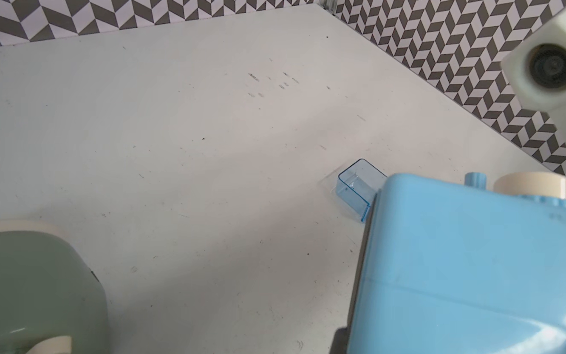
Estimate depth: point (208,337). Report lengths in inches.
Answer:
~9.2 inches.
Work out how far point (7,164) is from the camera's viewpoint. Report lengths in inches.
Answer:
~12.2 inches.
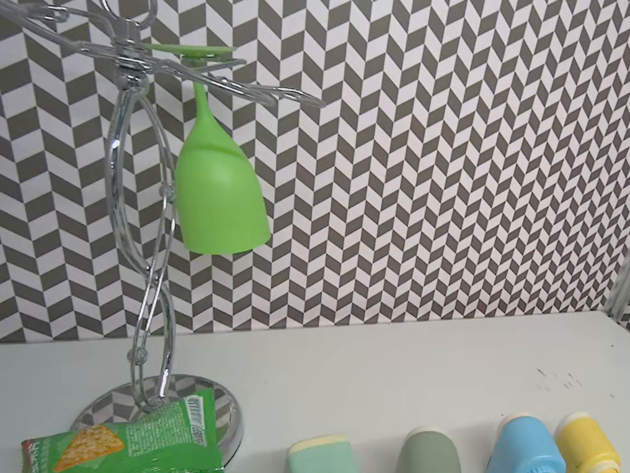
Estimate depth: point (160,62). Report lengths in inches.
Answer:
~12.6 inches.
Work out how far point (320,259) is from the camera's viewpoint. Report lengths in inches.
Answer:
~25.1 inches.
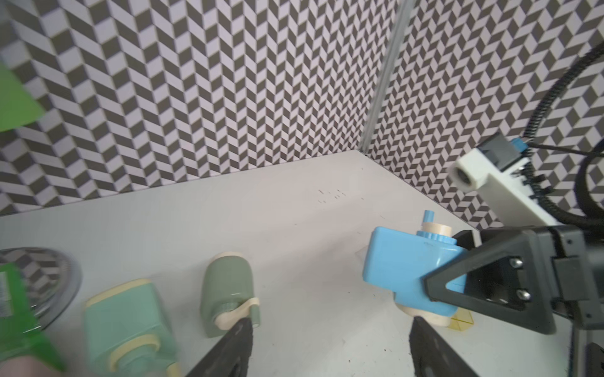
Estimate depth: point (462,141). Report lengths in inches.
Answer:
~24.4 inches.
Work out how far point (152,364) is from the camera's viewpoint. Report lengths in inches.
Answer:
~7.9 inches.
